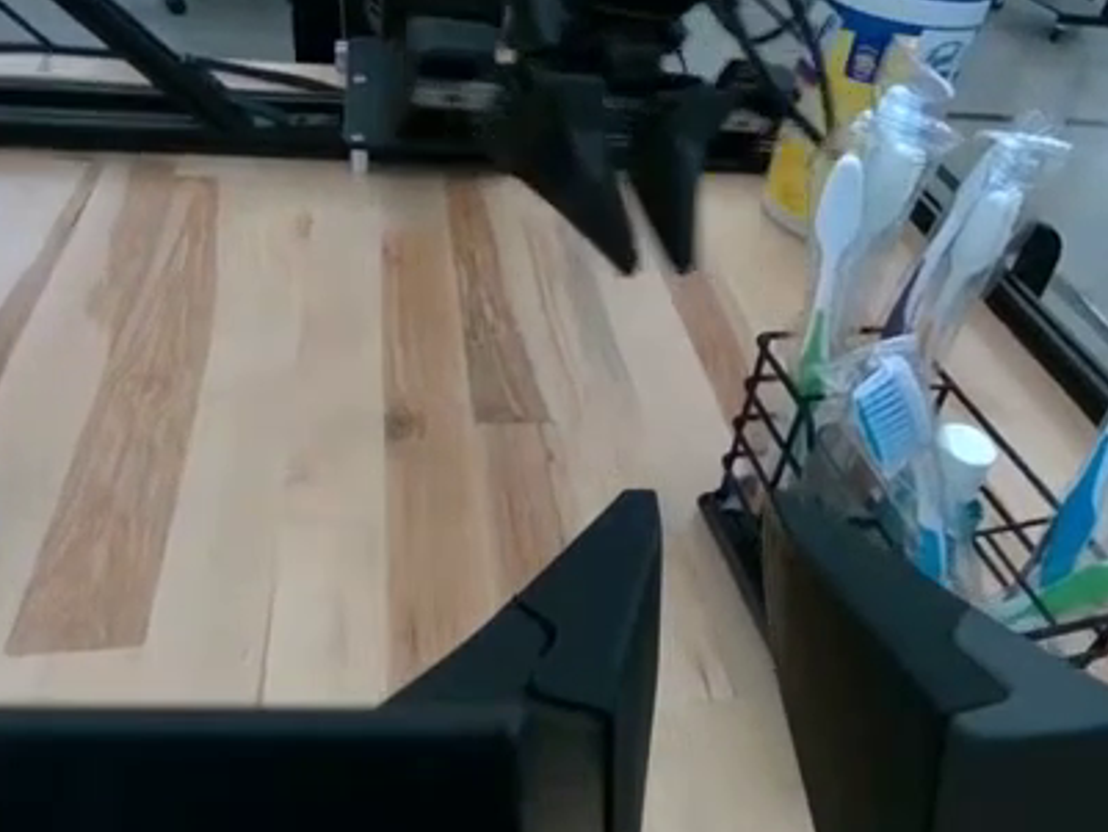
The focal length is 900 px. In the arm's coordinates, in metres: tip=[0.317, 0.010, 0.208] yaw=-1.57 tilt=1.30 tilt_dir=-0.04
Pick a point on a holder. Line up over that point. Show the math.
Holder: at (741, 509)
Spot straight below the gripper: below the image
Error right in the image ≈ 0.068 m
Error up in the image ≈ 0.213 m
Image right, in the arm's axes = (cos(yaw), sin(yaw)) = (cos(-1.57), sin(-1.57)) = (0.001, -1.000)
Image up, in the arm's axes = (-sin(yaw), cos(yaw)) = (1.000, 0.001)
Move = error right × image right + error up × image up = 0.068 × (0.001, -1.000) + 0.213 × (1.000, 0.001) = (0.213, -0.068) m
Target = tip + move = (0.317, 0.010) + (0.213, -0.068) = (0.530, -0.058) m
Length of the move = √(0.213² + (-0.068)²) = 0.224 m
Lined up before moving (within 0.02 m)? 0.224 ≥ 0.02, so no
